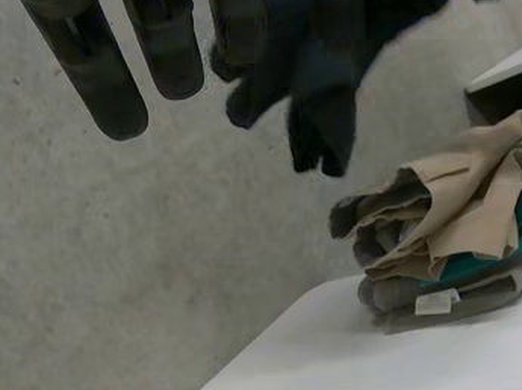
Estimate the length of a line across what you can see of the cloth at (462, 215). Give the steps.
Real span ≈ 11.4 cm
Edge pixels: (430, 156), (484, 256)
Span in pixels = √((484 − 430)² + (256 − 156)²) = 114 px
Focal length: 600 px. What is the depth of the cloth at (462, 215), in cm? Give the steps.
Distance from the camera = focal length × real span ÷ span in pixels = 600 × 11.4 ÷ 114 = 60.0 cm
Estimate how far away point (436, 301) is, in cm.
65.2
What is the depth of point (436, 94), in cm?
160.7
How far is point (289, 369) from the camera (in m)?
0.729
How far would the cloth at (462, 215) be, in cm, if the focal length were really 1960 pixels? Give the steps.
Distance from the camera = focal length × real span ÷ span in pixels = 1960 × 11.4 ÷ 114 = 196.0 cm
